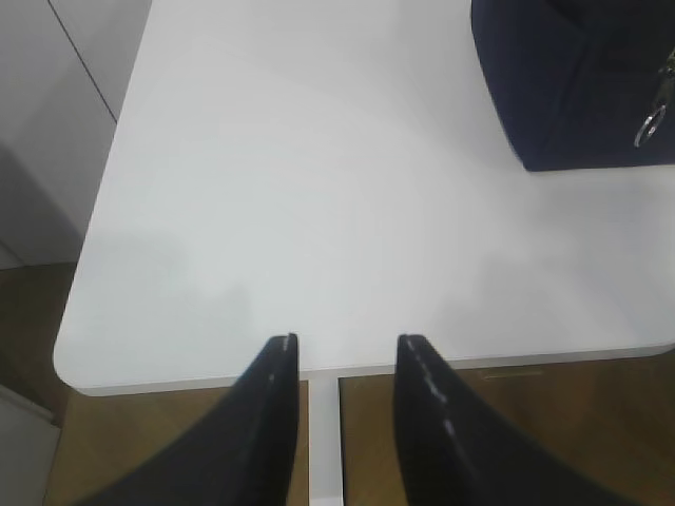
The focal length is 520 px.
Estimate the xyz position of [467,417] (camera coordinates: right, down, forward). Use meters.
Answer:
(0.021, 0.029, 0.082)

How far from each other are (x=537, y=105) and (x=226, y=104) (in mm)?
277

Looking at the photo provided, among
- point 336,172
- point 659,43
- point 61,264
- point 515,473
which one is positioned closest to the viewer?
point 515,473

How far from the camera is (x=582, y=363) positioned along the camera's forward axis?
36.0 cm

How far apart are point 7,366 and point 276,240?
1.100 metres

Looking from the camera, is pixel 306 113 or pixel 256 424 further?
pixel 306 113

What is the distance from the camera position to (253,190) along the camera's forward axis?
0.432 m

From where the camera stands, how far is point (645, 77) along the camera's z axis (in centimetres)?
33.9

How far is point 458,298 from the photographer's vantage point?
363mm

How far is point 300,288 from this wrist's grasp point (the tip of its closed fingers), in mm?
258

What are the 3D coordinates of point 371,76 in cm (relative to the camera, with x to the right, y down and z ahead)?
(3.3, -15.4, 50.1)

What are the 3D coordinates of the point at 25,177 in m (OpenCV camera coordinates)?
(-0.621, -0.117, 1.043)

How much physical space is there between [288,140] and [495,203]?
186 mm

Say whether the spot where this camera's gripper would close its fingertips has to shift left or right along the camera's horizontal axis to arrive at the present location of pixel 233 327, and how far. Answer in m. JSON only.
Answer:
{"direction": "left", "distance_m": 0.075}

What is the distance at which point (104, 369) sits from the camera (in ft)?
1.155

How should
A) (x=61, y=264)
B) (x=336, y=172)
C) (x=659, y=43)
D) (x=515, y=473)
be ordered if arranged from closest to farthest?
(x=515, y=473)
(x=659, y=43)
(x=336, y=172)
(x=61, y=264)

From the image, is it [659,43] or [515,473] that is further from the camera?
[659,43]

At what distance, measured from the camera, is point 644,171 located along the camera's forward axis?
16.23 inches

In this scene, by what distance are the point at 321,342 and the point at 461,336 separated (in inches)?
3.71

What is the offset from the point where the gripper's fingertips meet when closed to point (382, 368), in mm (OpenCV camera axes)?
(27, 56, 224)

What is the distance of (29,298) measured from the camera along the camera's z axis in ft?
4.208

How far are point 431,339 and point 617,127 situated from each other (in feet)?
0.668

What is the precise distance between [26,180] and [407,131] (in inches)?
35.75

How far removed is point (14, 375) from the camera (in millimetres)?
1180

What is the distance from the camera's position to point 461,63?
500mm

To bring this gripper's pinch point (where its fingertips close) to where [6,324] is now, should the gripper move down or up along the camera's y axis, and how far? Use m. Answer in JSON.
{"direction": "down", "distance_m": 0.179}

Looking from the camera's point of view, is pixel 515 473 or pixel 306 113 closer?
pixel 515 473
